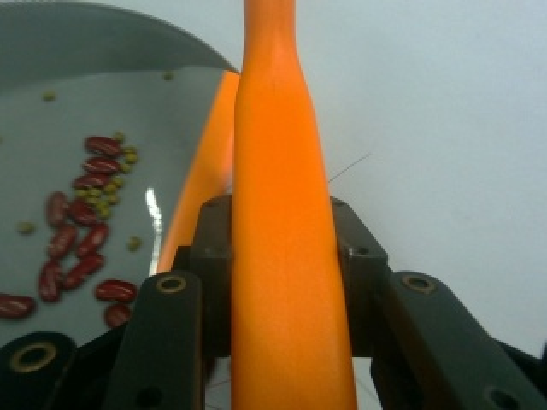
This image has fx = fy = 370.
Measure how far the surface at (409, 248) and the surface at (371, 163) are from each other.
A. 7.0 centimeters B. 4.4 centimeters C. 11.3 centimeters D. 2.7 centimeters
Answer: B
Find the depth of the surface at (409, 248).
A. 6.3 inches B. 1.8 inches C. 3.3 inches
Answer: A
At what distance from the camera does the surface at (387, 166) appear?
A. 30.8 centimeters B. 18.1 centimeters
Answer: B
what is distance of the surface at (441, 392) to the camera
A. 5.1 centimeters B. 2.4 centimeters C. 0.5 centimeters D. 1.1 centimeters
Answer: A
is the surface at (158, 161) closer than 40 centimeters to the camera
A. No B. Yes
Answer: B
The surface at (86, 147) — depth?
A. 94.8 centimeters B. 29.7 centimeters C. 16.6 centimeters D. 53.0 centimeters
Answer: C
